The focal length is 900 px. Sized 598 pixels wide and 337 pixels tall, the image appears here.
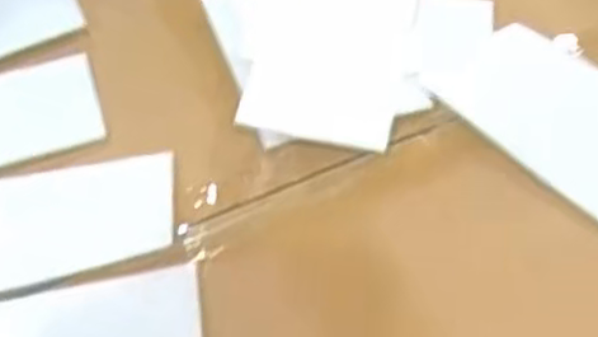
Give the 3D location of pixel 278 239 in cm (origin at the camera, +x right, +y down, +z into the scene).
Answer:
(-1.0, 3.4, 43.9)

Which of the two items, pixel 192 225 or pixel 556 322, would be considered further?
pixel 192 225

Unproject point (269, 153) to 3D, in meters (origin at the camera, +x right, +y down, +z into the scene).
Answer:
(-0.016, -0.008, 0.490)

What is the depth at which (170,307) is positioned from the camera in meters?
0.422

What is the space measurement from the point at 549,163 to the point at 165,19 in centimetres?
27.0

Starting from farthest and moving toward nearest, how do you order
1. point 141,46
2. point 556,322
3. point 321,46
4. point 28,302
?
point 141,46
point 321,46
point 28,302
point 556,322

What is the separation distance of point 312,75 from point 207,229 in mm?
102

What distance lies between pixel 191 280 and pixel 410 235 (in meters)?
0.106

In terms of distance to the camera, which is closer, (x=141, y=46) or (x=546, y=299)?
(x=546, y=299)

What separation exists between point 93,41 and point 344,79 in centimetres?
18.4

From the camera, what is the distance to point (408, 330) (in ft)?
1.302

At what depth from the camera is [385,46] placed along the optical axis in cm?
50.9

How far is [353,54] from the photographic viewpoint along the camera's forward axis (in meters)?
0.504

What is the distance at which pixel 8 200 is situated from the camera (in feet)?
1.603

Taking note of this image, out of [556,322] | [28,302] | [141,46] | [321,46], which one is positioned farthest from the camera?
[141,46]

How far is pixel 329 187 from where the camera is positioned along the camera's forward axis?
45.9cm

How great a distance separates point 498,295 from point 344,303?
6.9 centimetres

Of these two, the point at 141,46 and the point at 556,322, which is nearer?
the point at 556,322

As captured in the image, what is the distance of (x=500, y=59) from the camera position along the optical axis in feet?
1.638

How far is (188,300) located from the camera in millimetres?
423

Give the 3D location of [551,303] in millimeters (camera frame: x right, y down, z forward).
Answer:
(111, 59, 392)

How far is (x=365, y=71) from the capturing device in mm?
493

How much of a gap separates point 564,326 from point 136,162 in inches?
9.59
